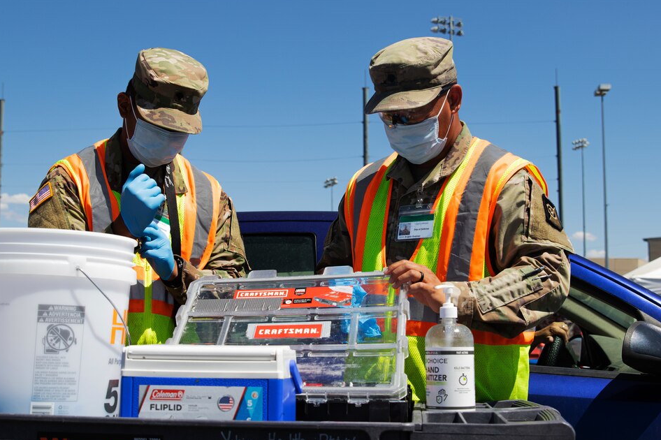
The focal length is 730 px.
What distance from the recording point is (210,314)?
2.38m

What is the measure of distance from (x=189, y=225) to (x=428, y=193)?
3.35ft

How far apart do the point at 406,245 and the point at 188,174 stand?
1100 mm

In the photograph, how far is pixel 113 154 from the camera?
309 centimetres

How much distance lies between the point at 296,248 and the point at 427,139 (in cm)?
180

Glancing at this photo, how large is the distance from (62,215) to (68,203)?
7cm

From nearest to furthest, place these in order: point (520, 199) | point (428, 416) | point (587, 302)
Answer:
point (428, 416) → point (520, 199) → point (587, 302)

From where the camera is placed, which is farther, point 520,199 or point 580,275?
point 580,275

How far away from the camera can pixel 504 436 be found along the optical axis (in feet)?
5.48

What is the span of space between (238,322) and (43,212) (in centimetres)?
99

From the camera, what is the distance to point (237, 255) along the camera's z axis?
3220 millimetres

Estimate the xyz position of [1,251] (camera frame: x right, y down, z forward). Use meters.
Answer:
(-0.81, 0.08, 1.80)

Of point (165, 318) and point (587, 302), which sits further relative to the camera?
point (587, 302)

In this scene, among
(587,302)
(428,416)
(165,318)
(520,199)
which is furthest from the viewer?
(587,302)

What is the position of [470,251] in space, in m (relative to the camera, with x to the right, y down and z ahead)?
(0.49, 0.11, 2.53)

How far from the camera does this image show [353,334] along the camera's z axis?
85.1 inches

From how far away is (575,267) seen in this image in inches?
136

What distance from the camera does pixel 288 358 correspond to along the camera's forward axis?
6.12ft

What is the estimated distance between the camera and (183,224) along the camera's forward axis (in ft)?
10.0

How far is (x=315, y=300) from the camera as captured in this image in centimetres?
229

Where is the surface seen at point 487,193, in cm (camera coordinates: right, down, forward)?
(55, -9, 257)

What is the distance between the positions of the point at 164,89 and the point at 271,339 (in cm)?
131

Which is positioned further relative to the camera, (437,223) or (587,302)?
(587,302)
